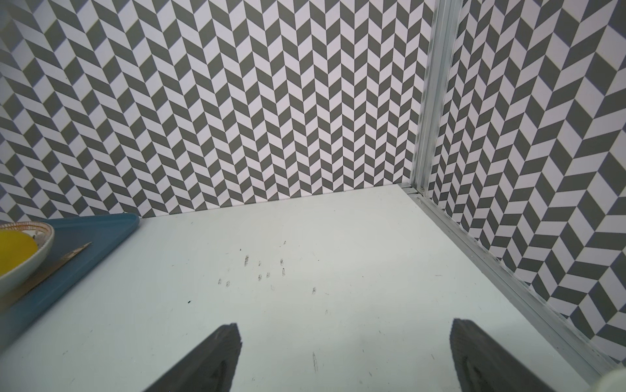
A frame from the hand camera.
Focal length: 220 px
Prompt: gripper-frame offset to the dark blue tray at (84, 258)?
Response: Left 35.4 cm / down 13.2 cm / forward 19.1 cm.

